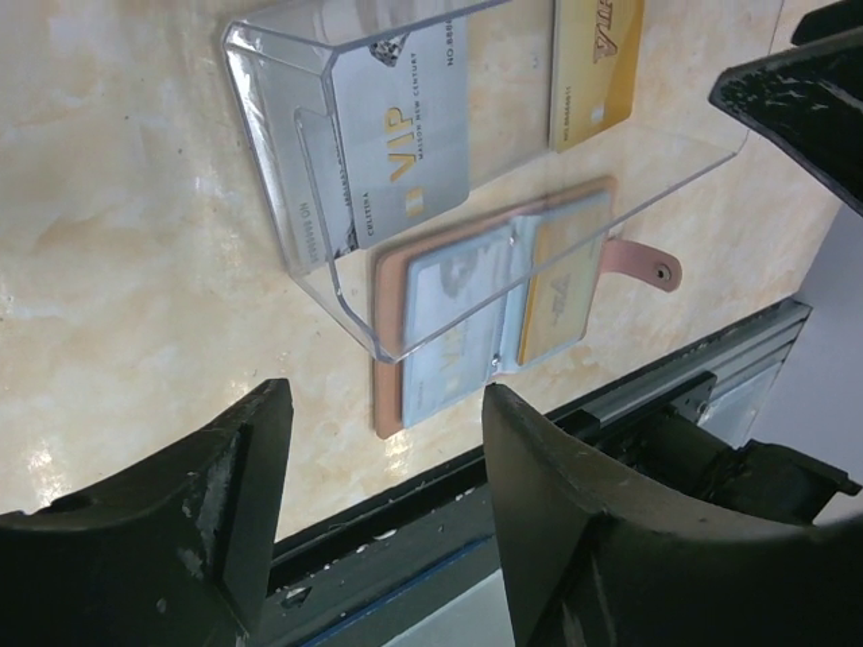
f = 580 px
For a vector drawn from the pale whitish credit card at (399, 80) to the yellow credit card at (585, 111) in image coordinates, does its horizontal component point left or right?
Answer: right
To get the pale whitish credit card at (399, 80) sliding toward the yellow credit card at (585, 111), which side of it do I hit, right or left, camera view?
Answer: left
